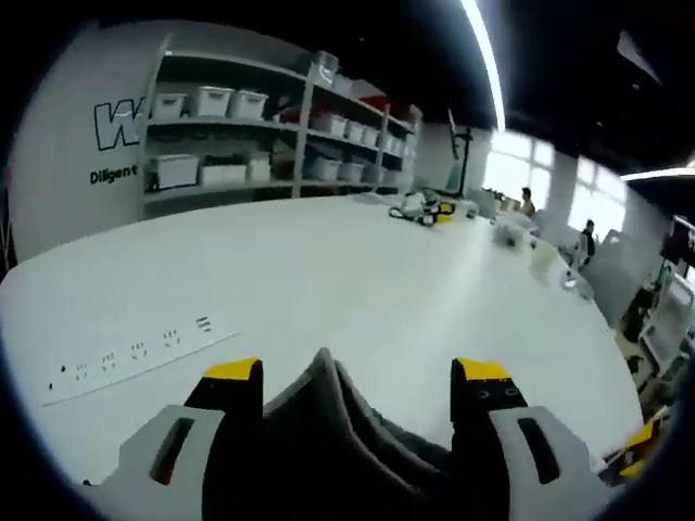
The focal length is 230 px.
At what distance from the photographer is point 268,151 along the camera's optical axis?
2394 millimetres

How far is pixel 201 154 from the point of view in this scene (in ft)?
5.835

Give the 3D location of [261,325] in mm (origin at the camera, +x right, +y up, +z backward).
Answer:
(-95, -69, -224)

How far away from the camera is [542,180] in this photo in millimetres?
3506

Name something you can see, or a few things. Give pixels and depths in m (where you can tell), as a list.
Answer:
- windows (510, 170)
- towel (326, 423): 0.132 m
- table (326, 271): 0.360 m

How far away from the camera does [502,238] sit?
724 mm

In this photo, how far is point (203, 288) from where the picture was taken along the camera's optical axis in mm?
262

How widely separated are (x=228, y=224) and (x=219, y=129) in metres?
2.061

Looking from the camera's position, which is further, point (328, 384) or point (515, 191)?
point (515, 191)

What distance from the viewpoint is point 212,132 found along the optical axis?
1763 millimetres

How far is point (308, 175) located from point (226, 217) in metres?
2.375

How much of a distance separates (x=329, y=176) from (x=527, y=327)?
270.7 cm

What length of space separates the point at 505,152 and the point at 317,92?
168.92 inches

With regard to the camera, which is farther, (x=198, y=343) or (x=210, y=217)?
(x=210, y=217)

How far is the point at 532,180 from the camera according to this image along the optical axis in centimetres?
365.5

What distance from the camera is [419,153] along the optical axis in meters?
4.942

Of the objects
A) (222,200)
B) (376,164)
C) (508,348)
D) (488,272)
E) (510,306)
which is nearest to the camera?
(508,348)

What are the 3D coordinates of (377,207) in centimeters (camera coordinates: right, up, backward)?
(11.6, 23.1, -100.2)
